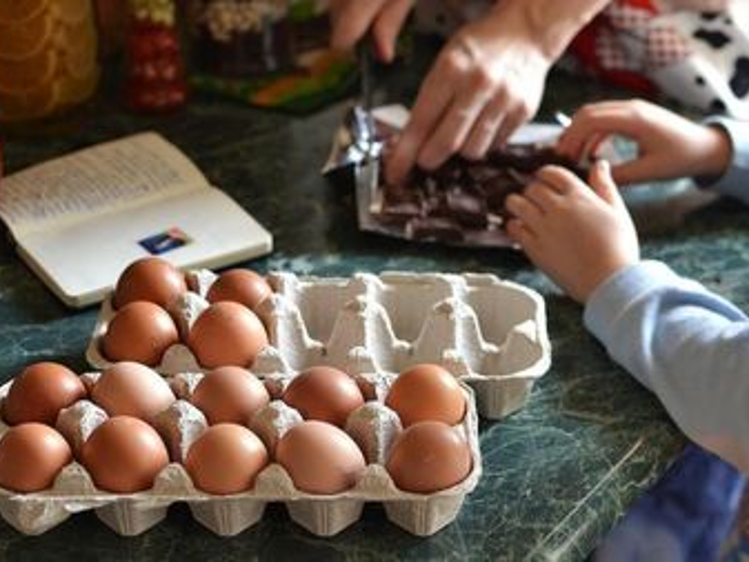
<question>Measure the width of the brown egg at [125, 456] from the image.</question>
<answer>The real-world width of the brown egg at [125, 456] is close to 1.6 inches.</answer>
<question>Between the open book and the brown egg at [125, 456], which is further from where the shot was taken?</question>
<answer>Seen from the camera, of the brown egg at [125, 456] and the open book the further one is the open book.</answer>
